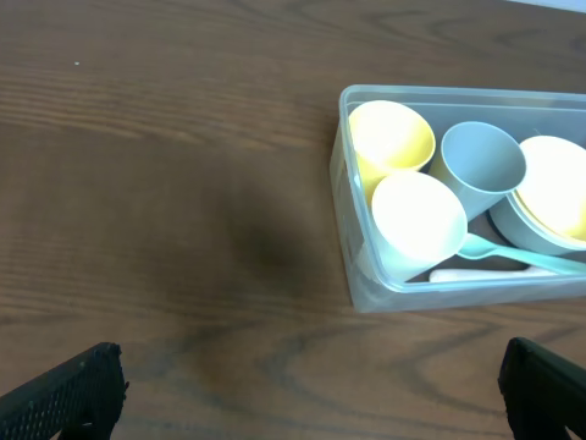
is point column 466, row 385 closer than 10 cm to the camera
No
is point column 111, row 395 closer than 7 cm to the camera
No
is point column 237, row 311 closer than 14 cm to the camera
No
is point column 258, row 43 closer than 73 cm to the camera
Yes
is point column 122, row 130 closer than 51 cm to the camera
Yes
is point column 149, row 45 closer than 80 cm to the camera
Yes
